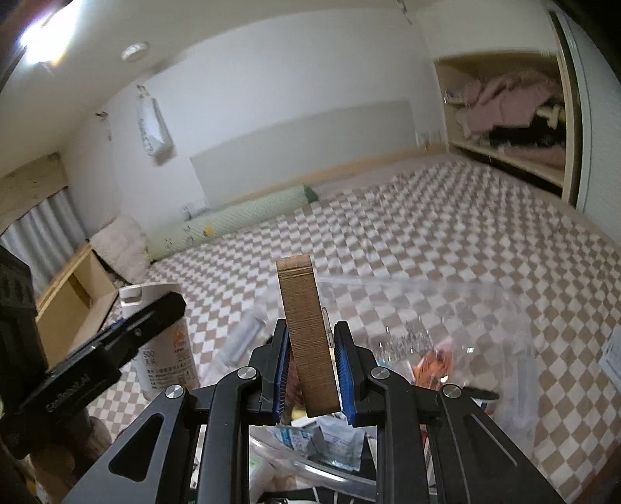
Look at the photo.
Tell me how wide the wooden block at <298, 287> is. 1.4 cm
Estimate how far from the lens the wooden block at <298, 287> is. 9.7 cm
